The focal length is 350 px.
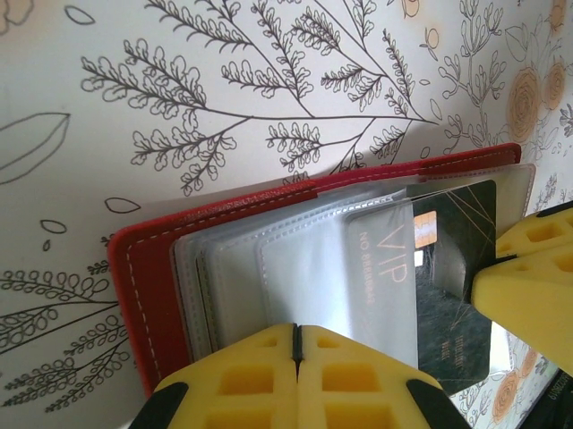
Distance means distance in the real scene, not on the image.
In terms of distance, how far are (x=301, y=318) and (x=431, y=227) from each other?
0.050 m

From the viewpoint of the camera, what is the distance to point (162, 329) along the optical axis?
78mm

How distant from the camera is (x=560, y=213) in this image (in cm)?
12.9

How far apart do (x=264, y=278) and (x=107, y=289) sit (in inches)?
1.39

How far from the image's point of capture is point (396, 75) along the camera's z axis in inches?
4.69

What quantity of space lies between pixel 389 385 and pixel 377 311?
0.155ft

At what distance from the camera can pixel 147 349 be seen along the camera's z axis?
7.8cm

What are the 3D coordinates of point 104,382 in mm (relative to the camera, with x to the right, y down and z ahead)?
(-43, 39, 80)

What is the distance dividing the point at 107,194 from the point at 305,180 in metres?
0.053

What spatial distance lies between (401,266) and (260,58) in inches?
2.87

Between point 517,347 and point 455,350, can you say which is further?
point 517,347

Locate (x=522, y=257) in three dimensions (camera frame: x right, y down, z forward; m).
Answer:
(0.079, 0.014, 0.116)

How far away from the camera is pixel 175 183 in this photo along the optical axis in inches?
3.20

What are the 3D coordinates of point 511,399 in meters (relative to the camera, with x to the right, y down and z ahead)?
(0.166, 0.138, 0.258)

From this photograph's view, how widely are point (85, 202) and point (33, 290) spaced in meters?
0.020

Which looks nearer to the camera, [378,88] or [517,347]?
[378,88]

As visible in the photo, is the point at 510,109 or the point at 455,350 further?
the point at 510,109

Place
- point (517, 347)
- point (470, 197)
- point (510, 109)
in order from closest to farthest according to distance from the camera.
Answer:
point (470, 197)
point (510, 109)
point (517, 347)

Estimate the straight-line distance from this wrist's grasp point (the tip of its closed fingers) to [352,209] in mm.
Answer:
39

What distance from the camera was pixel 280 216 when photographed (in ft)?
0.287

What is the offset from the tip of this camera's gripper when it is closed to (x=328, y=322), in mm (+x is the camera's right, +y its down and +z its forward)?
(9, -4, 6)

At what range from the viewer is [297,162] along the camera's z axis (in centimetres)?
10.1

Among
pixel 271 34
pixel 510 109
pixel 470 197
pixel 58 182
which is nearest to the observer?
pixel 58 182

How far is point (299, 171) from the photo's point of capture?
0.102 metres

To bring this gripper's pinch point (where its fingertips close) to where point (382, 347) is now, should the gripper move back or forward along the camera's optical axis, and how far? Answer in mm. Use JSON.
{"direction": "forward", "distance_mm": 19}

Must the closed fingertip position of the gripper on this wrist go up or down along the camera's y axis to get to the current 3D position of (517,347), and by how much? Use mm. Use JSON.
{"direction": "down", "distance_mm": 60}

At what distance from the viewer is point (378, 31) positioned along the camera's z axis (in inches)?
4.35
